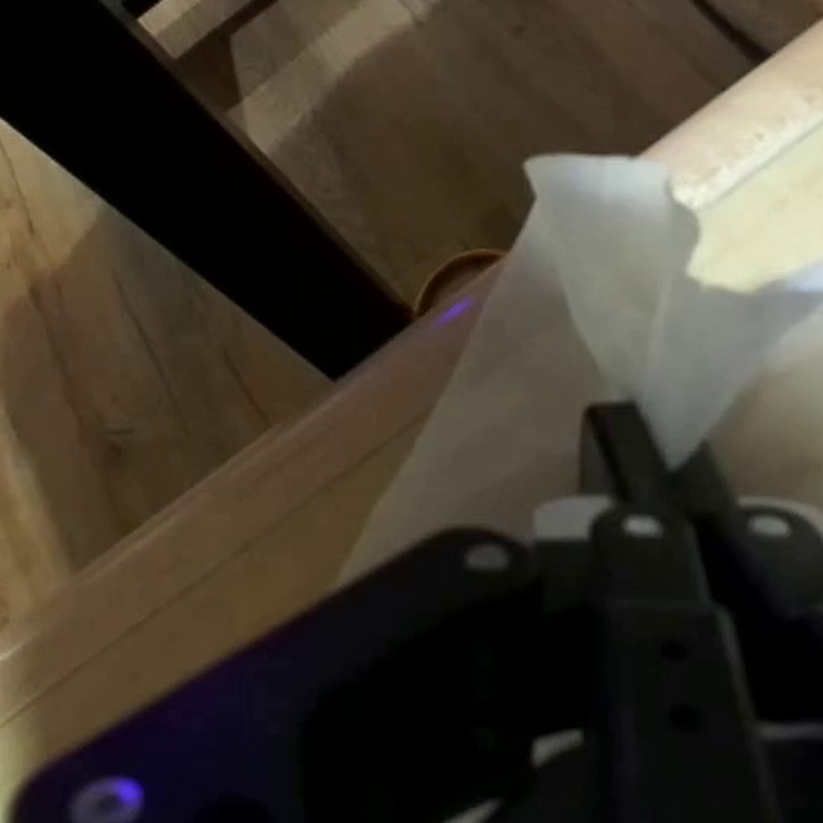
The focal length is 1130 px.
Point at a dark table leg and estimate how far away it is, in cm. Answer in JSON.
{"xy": [19, 26], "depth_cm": 54.2}
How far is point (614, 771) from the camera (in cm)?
8.1
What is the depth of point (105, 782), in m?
0.09
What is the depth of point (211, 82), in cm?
141.5
